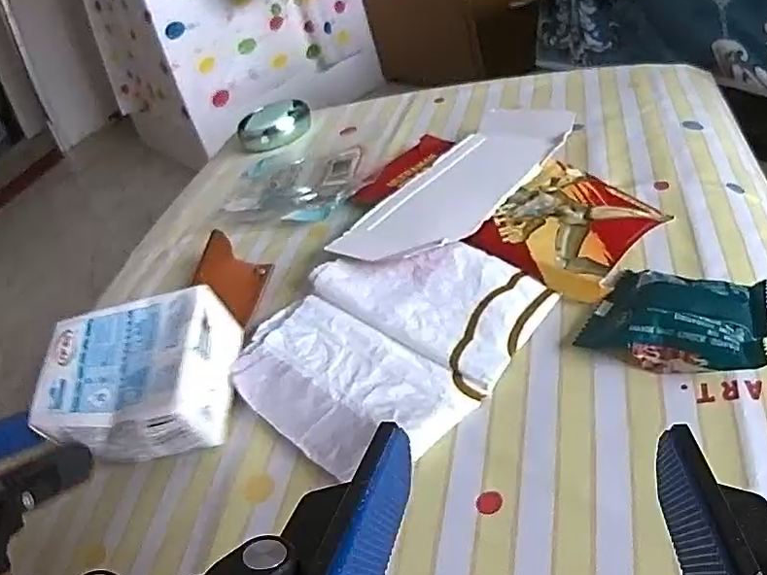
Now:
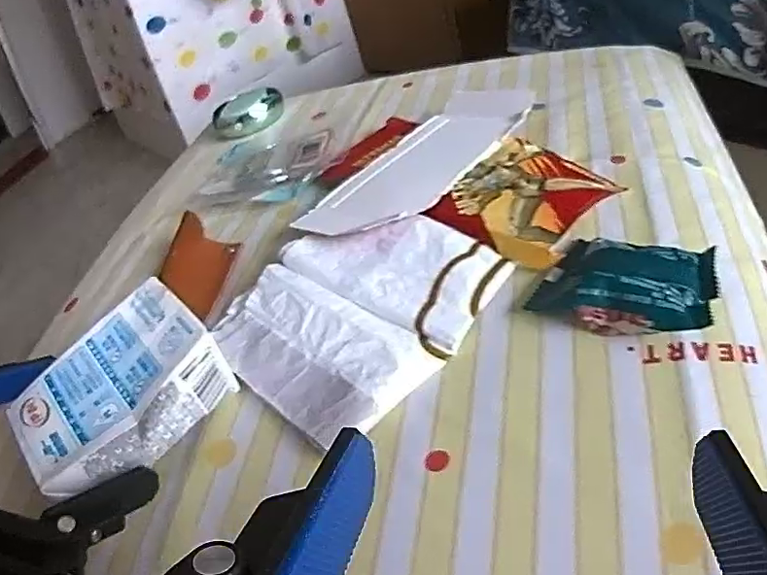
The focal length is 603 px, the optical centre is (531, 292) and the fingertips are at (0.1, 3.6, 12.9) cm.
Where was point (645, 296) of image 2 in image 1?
[699, 334]
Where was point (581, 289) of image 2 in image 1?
[635, 326]
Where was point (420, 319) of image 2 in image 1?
[455, 355]
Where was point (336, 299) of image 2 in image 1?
[368, 332]
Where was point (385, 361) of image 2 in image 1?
[418, 405]
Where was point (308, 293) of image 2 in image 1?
[337, 328]
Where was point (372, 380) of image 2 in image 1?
[405, 423]
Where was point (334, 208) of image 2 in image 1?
[370, 231]
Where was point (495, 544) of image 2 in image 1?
out of view
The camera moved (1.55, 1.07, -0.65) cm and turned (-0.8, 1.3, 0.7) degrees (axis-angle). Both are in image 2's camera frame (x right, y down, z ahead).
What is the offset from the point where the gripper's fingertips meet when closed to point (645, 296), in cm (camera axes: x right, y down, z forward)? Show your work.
Same point in image 1: (699, 334)
Lens distortion: too large to triangulate
Depth by eye ≈ 23.6 cm
Right of the camera = (x - centre x) × depth / focal length = (645 - 531) × 23.6 / 603 = 4.5 cm
Down from the camera = (y - centre y) × depth / focal length = (296 - 292) × 23.6 / 603 = 0.2 cm
From the fingertips = (right, down, depth) - fingertips = (4.5, 0.2, 23.6) - (0.1, 3.6, 12.9) = (4.4, -3.4, 10.7) cm
Would the fingertips close on that exact spot? no
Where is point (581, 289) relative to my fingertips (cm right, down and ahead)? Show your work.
Same point in image 1: (635, 326)
Lens distortion: small
With the camera's turn undone = (635, 326) rotated by (0.8, -1.3, -0.7) degrees = (621, 316)
Parallax in x = 621 - 581 = 40 px
Pixels from centre = 621 - 531 = 90 px
Depth = (focal length × move right - pixels from centre × move ahead) / parallax = (603 × 1.55 - 90 × (-0.65)) / 40 = (934.65 - (-58.5)) / 40 = 993.15 / 40 = 24.8 cm
Right of the camera = (x - centre x) × depth / focal length = (581 - 531) × 24.8 / 603 = 2.1 cm
Down from the camera = (y - centre y) × depth / focal length = (289 - 292) × 24.8 / 603 = -0.1 cm
From the fingertips = (right, down, depth) - fingertips = (2.1, -0.1, 24.8) - (0.1, 3.6, 12.9) = (2.0, -3.7, 11.9) cm
Would the fingertips close on that exact spot? no
